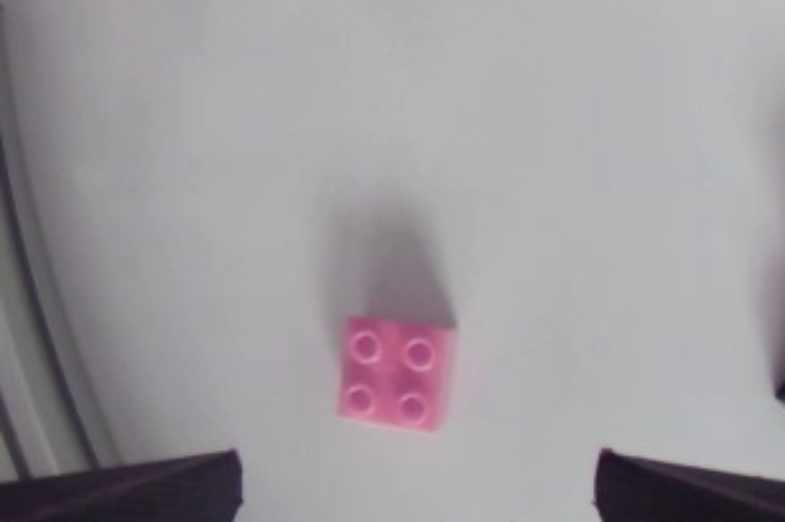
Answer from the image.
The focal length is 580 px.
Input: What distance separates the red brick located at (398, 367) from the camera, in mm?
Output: approximately 170 millimetres
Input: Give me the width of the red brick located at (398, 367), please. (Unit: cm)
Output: approximately 3.2 centimetres
